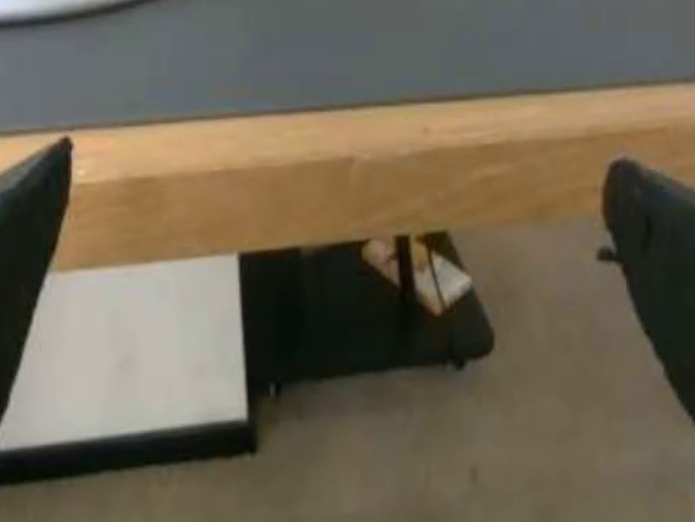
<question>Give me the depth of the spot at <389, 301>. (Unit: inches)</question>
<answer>Depth: 54.3 in.</answer>
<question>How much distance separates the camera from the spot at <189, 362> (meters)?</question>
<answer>The spot at <189, 362> sits about 1.124 m away.</answer>
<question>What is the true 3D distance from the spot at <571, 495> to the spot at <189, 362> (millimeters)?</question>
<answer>Looks like 641 mm.</answer>
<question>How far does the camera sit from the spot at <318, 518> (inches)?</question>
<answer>45.0 in or so.</answer>
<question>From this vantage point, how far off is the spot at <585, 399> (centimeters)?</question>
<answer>133.5 cm or so.</answer>
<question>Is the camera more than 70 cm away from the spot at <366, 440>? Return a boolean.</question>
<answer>True</answer>
